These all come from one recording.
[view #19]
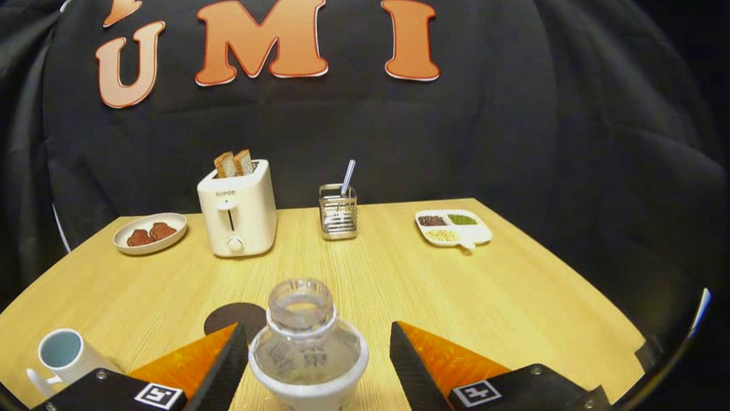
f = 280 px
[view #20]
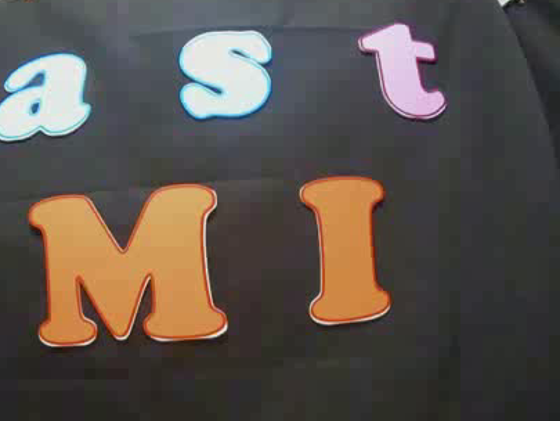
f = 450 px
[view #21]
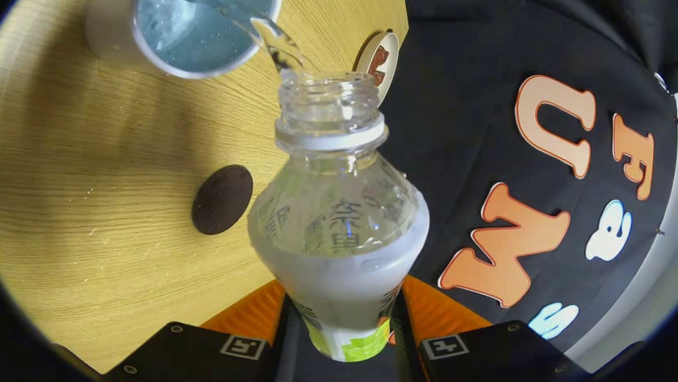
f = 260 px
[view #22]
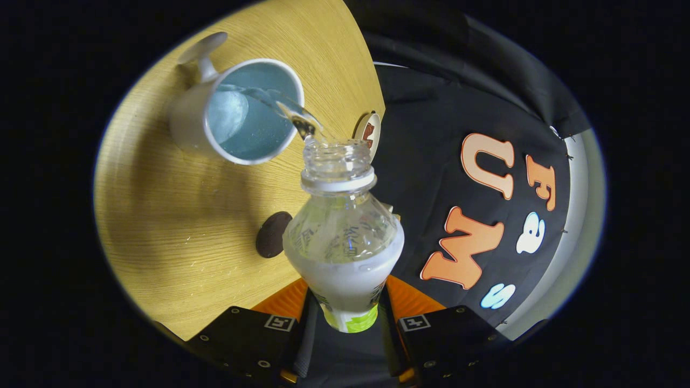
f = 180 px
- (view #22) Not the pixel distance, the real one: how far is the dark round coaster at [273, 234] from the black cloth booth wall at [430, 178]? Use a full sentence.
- Measured point to point, the dark round coaster at [273, 234] and the black cloth booth wall at [430, 178] are 60.4cm apart.
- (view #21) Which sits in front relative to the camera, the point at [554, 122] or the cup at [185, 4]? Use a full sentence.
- Of the cup at [185, 4] and the point at [554, 122], the one nearer the lens is the cup at [185, 4].
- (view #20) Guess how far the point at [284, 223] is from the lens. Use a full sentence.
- The camera is separated from the point at [284, 223] by 80.2cm.
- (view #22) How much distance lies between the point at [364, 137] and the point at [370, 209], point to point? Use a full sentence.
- Between the point at [364, 137] and the point at [370, 209], the distance is 46.0cm.
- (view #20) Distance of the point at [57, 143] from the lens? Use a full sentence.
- By my estimate, the point at [57, 143] is 80.9cm from the camera.
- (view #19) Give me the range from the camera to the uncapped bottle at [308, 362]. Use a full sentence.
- The z-distance from the camera to the uncapped bottle at [308, 362] is 11.1cm.
